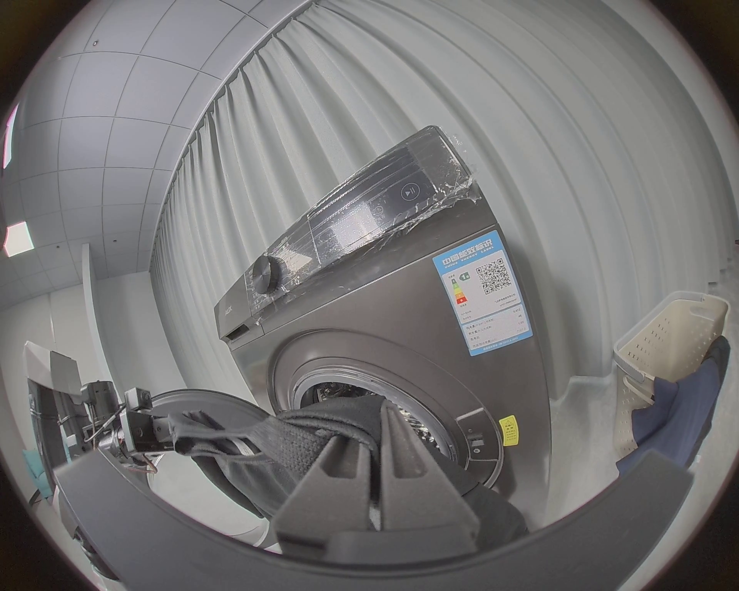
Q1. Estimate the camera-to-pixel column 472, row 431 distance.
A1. About 21.5 centimetres.

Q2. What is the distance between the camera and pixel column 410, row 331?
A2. About 21.6 centimetres.

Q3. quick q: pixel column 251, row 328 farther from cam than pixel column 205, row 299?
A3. Nope.

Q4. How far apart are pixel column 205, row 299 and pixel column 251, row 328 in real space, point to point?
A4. About 163.0 centimetres.

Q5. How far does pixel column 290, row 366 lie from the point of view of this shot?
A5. About 34.3 centimetres.

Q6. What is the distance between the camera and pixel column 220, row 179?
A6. About 110.8 centimetres.

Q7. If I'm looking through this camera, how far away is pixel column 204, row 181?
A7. About 121.0 centimetres.

